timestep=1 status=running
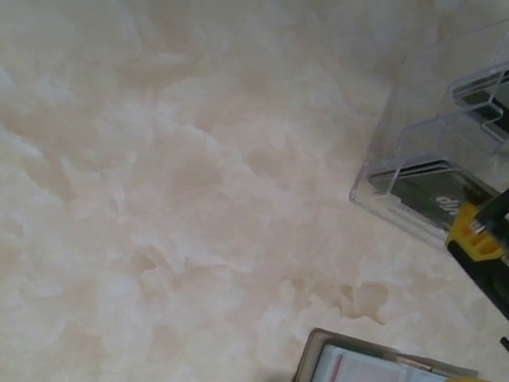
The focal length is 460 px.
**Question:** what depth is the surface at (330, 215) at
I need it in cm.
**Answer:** ~28.9 centimetres

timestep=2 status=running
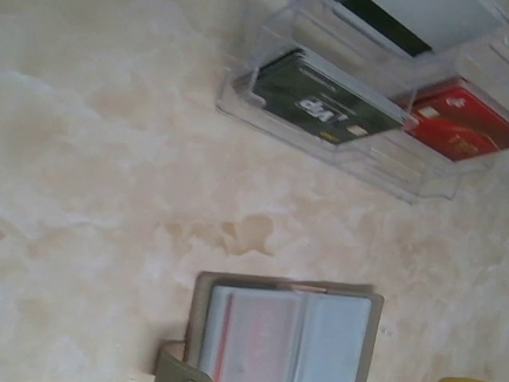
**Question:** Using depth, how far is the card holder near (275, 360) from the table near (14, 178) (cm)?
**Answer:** ~19.3 centimetres

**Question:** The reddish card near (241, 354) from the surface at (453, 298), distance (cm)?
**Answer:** ~23.5 centimetres

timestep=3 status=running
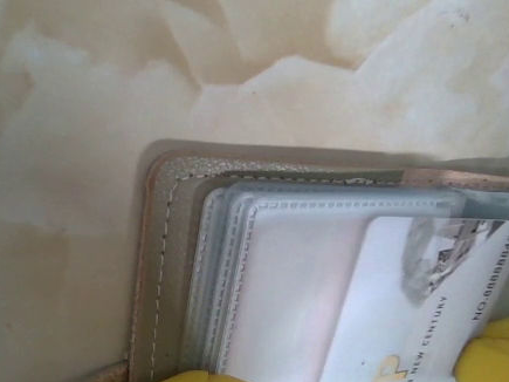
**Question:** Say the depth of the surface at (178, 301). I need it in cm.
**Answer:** ~8.3 centimetres

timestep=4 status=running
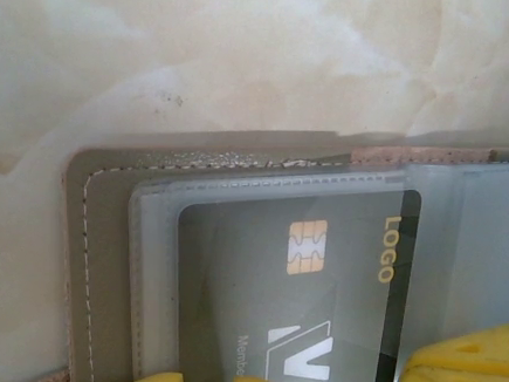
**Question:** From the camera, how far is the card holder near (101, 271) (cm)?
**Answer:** ~8.0 centimetres

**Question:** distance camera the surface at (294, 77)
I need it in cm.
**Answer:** ~9.4 centimetres

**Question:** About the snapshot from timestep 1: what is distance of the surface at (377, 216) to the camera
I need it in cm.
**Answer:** ~30.6 centimetres

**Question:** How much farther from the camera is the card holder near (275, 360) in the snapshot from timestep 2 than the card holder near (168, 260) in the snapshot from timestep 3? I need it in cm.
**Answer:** 21.4 centimetres

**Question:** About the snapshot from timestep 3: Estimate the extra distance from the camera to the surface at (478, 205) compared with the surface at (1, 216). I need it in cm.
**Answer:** ~5.4 centimetres

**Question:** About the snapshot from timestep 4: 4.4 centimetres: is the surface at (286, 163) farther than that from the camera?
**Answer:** yes

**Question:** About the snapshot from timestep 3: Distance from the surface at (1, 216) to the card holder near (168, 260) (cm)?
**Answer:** ~2.9 centimetres

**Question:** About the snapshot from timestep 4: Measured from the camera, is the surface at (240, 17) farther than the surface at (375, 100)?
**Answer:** no

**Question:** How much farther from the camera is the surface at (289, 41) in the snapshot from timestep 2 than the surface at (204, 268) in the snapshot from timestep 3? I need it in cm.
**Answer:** 21.8 centimetres

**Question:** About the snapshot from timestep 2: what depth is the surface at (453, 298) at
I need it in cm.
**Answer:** ~42.4 centimetres

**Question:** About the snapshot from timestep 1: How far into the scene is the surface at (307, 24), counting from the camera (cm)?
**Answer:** ~27.8 centimetres

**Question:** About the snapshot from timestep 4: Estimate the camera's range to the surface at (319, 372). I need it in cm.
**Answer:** ~10.4 centimetres

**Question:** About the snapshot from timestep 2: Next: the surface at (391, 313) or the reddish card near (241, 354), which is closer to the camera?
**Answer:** the reddish card near (241, 354)

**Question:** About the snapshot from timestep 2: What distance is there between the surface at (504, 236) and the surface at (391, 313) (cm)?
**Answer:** ~17.0 centimetres

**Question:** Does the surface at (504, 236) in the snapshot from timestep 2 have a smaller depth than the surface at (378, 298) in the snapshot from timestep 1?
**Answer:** no

